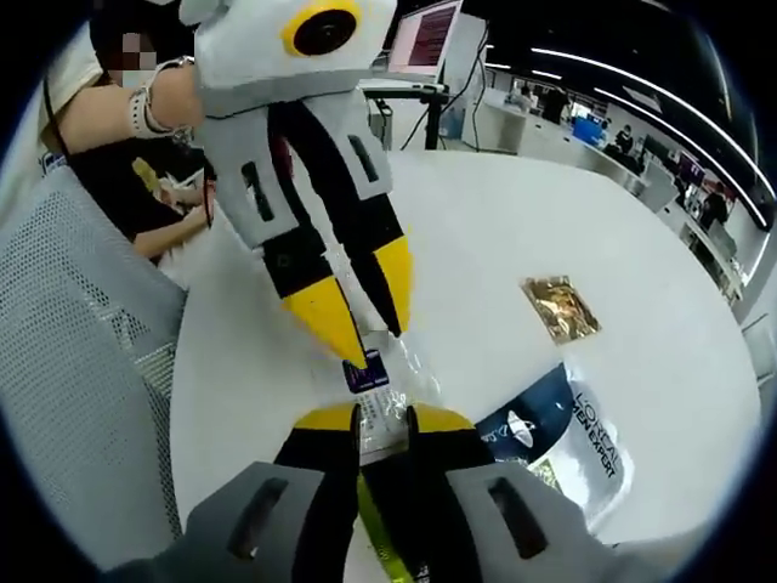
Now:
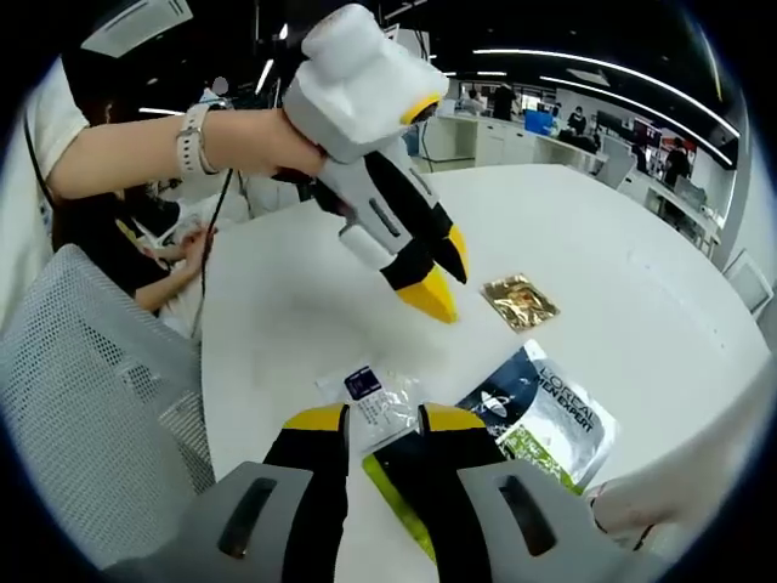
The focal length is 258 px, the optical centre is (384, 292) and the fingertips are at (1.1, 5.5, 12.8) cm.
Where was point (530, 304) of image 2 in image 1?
[573, 313]
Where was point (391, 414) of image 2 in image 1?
[392, 419]
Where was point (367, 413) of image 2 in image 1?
[363, 413]
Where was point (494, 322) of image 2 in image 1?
[533, 325]
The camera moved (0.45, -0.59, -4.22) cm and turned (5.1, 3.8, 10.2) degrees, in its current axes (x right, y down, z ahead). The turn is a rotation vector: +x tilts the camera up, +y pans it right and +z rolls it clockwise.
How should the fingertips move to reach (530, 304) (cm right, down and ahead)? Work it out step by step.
Match in image 1: (573, 313)
Lens distortion: too large to triangulate
Depth ≈ 22.2 cm
Right of the camera ≈ 14.1 cm
Down from the camera ≈ 1.2 cm
From the fingertips = (right, down, depth) - fingertips = (14.1, 1.2, 22.2) - (1.1, 5.5, 12.8) = (13.0, -4.3, 9.4) cm
Between the fingers? no
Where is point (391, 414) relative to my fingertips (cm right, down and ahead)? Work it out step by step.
Match in image 1: (392, 419)
Lens distortion: small
With the camera's turn undone = (392, 419) rotated by (-5.1, -3.8, -10.2) degrees = (400, 446)
Parallax in y = 446 - 414 = 32 px
Pixels from centre = 446 - 292 = 154 px
Depth = (focal length · move down - pixels from centre · move ahead) / parallax = (258 · (-0.59) - 154 · (-4.22)) / 32 = (-152.22 - (-649.88)) / 32 = 497.66 / 32 = 15.6 cm
Right of the camera ≈ 0.4 cm
Down from the camera ≈ 8.0 cm
From the fingertips = (right, down, depth) - fingertips = (0.4, 8.0, 15.6) - (1.1, 5.5, 12.8) = (-0.7, 2.5, 2.8) cm
Between the fingers? no
